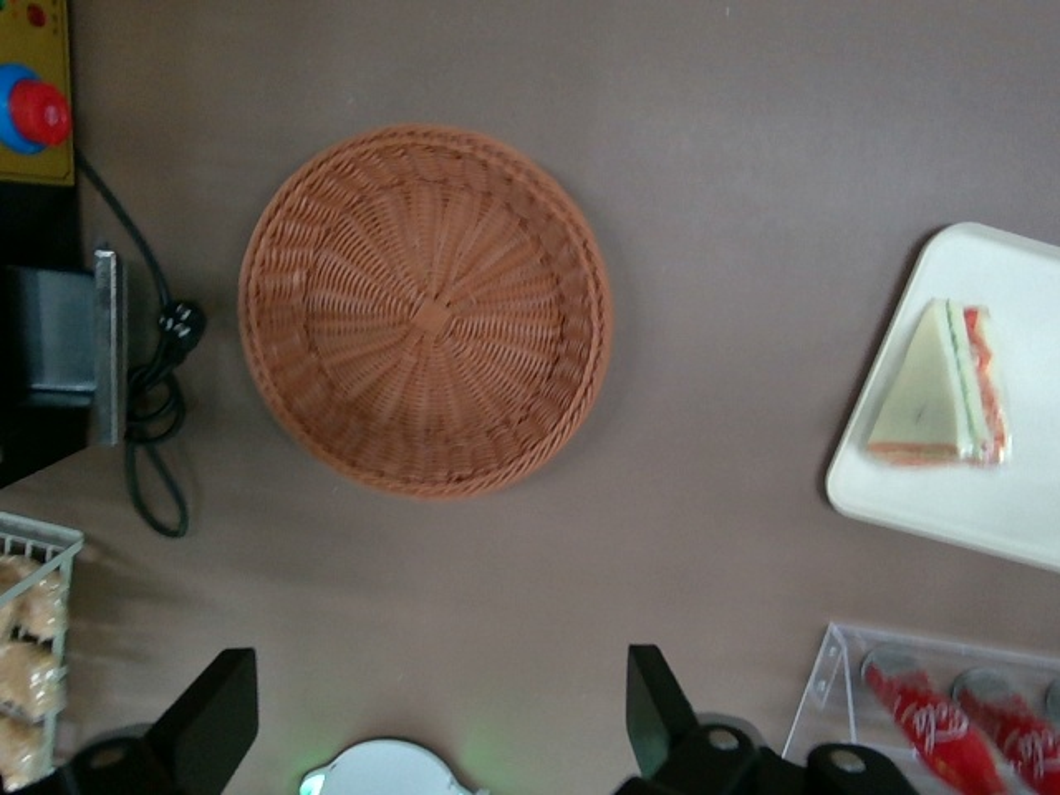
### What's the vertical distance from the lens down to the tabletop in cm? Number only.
55.1

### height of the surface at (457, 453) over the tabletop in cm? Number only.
2.7

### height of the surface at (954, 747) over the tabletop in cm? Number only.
12.4

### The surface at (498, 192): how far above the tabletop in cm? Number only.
2.3

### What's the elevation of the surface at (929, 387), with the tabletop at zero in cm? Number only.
5.6

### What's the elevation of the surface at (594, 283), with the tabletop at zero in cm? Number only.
5.2

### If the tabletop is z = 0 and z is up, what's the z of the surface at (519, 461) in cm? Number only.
5.5

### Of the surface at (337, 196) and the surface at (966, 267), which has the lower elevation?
surface at (966, 267)

